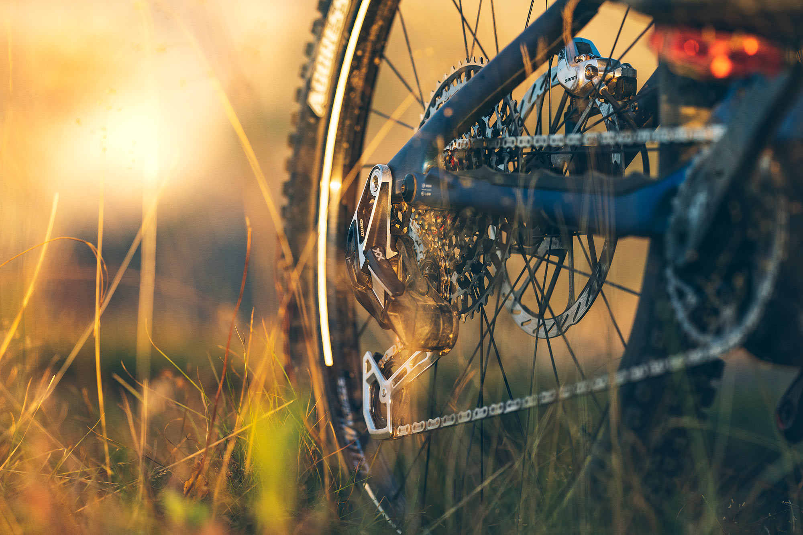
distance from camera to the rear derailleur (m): 0.65
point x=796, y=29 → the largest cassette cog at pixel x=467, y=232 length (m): 0.30
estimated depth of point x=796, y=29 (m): 0.44
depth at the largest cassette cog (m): 0.67
